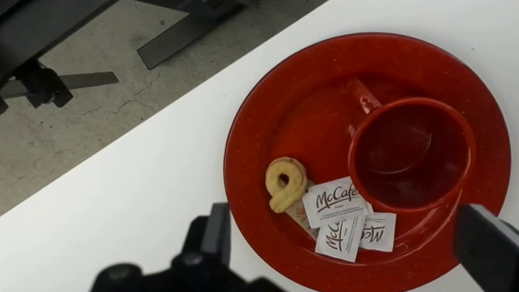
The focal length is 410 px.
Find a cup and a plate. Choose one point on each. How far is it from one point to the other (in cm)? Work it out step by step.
Cup: at (412, 154), depth ~ 40.3 cm
Plate: at (363, 280), depth ~ 44.3 cm
Gap across the image ~ 14.0 cm
Depth gap = 44.3 - 40.3 = 4.0 cm
Distance = sqrt(gap across the image**2 + depth gap**2) = sqrt(14.0**2 + 4.0**2) = 14.6 cm
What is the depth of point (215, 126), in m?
0.423
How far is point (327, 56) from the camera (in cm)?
37.3
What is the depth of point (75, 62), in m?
1.377
